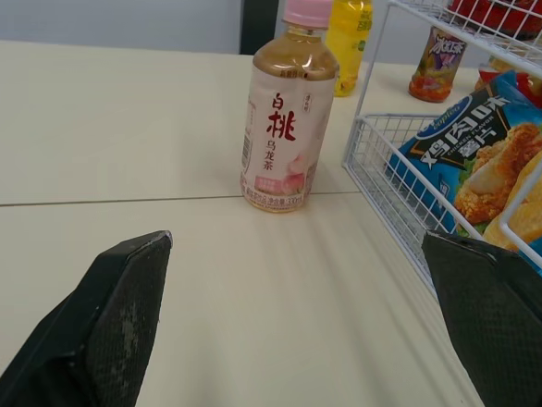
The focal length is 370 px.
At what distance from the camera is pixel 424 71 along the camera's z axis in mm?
543

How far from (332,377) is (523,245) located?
4.75 inches

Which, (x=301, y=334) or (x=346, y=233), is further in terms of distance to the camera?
(x=346, y=233)

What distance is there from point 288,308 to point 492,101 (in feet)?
0.700

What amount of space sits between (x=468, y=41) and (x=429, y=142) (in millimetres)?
101

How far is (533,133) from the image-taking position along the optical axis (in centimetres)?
23.4

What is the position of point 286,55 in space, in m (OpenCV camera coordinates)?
(0.010, -0.096, 0.236)

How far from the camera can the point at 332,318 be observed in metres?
0.225

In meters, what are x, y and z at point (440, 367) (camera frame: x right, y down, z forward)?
(0.098, 0.095, 0.208)

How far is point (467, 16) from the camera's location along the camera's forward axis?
223 millimetres

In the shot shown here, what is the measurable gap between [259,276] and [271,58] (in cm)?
14.4

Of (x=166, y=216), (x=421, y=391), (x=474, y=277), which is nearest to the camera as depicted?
(x=474, y=277)

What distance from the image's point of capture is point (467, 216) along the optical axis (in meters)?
0.248

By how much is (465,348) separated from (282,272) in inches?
6.78

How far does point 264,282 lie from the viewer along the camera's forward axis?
241 mm

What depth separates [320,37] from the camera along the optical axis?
23.8 cm

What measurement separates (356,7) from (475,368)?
47.5 centimetres

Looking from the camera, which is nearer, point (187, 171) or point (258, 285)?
point (258, 285)

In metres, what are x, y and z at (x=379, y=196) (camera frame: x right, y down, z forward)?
(0.100, -0.006, 0.335)

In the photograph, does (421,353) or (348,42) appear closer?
(421,353)

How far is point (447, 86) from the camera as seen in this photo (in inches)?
21.59

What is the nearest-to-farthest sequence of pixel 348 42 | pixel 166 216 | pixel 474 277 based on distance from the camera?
1. pixel 474 277
2. pixel 166 216
3. pixel 348 42

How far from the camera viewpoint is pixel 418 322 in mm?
232
